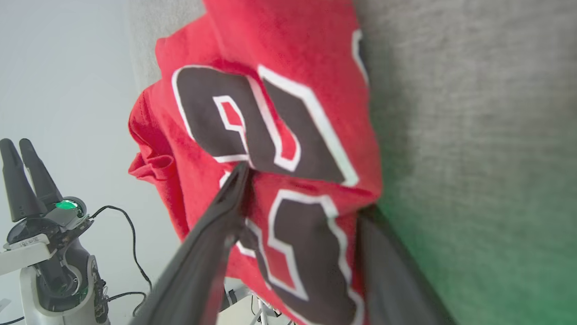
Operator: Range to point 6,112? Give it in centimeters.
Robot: I'd say 61.3 centimeters.
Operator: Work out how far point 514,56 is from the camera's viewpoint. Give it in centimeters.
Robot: It's 4.6 centimeters away.
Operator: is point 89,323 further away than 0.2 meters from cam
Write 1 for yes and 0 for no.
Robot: 1
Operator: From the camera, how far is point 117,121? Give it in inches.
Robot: I'd estimate 29.6 inches.
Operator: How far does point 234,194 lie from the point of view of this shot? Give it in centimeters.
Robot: Estimated at 9.0 centimeters.
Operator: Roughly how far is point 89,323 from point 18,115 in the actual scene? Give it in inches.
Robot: Around 26.2 inches.
